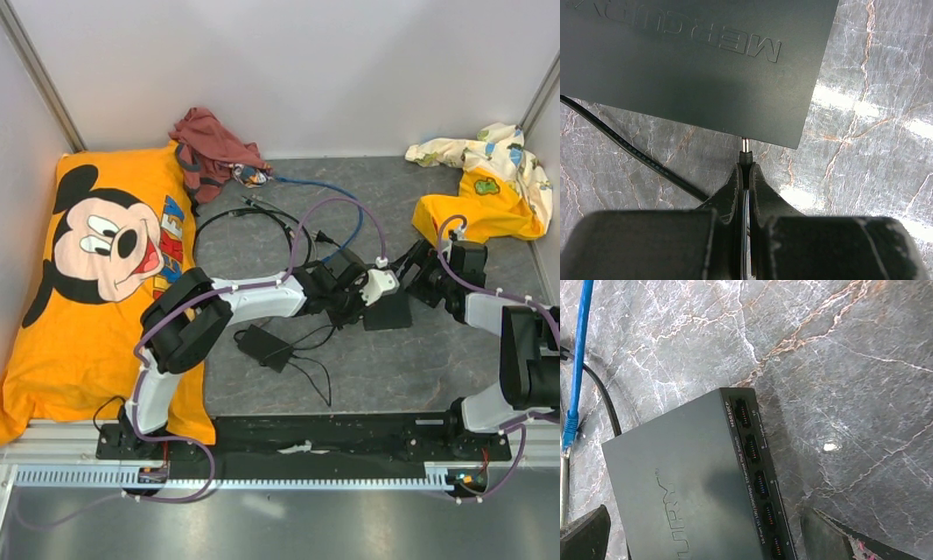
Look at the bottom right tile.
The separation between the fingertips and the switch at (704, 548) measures 2.3 cm.
